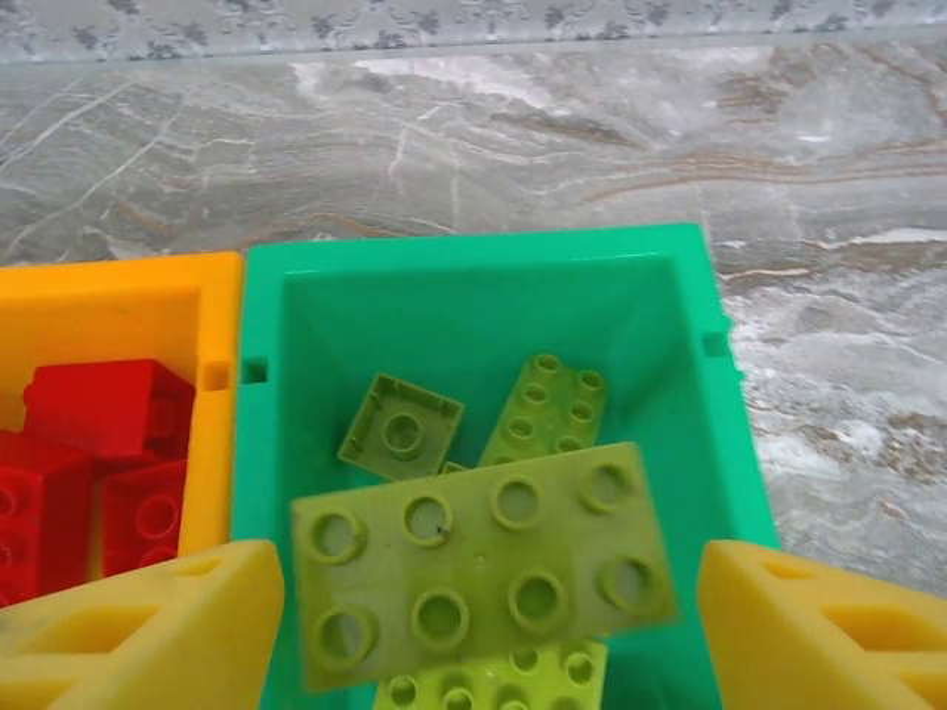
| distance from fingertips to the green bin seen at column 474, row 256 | 8.3 cm. |
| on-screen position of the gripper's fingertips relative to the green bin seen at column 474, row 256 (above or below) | Below. |
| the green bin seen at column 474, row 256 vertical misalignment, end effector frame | 3.0 cm up. |
